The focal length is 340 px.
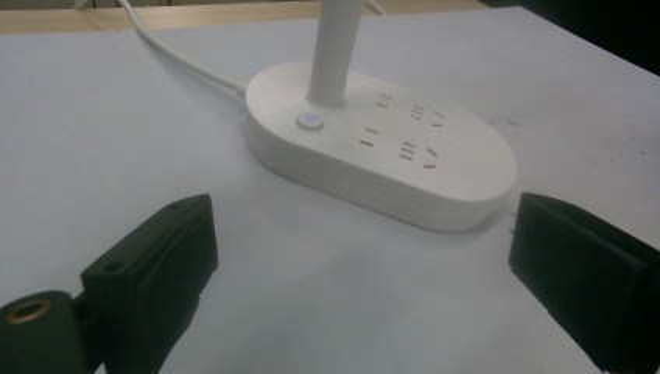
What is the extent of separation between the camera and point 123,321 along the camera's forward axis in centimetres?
5.8

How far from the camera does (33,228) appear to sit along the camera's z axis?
0.507 ft

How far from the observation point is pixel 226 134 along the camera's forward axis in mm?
223

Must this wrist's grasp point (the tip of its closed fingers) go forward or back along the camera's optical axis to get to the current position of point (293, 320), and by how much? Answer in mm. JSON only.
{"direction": "forward", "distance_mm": 36}

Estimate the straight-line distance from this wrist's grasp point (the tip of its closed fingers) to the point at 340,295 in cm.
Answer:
6.6

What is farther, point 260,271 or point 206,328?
point 260,271

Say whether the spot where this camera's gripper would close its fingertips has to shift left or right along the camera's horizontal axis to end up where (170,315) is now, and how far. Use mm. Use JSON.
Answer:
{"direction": "left", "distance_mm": 43}

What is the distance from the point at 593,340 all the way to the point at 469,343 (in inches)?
3.84

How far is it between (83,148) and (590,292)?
0.770ft

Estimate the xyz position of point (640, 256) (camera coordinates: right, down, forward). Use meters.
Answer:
(0.058, 0.013, 0.062)

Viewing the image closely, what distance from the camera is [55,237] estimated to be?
0.503 feet

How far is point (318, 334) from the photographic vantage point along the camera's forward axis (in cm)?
14.6

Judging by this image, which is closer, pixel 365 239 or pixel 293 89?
pixel 365 239

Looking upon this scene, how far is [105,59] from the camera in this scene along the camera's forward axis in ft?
0.834

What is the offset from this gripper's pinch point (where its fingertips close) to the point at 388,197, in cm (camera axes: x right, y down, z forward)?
(2.3, -0.1, 7.6)

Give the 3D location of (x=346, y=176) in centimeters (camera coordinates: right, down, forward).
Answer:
(1.0, -0.5, 18.9)

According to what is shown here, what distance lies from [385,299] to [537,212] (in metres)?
0.097

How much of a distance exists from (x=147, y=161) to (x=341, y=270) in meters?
0.128

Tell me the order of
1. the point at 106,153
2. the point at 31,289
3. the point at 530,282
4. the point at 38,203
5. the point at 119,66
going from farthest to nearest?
the point at 119,66, the point at 106,153, the point at 38,203, the point at 31,289, the point at 530,282

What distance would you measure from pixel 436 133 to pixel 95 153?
20.4 cm

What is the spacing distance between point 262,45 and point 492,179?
0.766 feet

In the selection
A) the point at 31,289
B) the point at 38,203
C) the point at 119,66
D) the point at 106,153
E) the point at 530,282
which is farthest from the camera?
the point at 119,66

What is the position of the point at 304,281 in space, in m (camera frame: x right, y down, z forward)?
(-0.012, 0.046, 0.162)

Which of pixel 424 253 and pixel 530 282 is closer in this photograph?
pixel 530 282

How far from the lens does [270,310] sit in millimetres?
149

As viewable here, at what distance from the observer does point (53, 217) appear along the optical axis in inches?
6.29

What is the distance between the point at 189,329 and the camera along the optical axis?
0.451 feet
